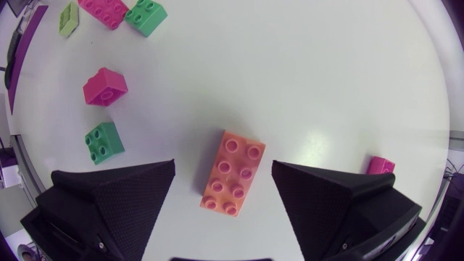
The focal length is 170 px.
### Tell me how wide the orange large brick @ 241,151 is.
Somewhere near 3.0 centimeters.

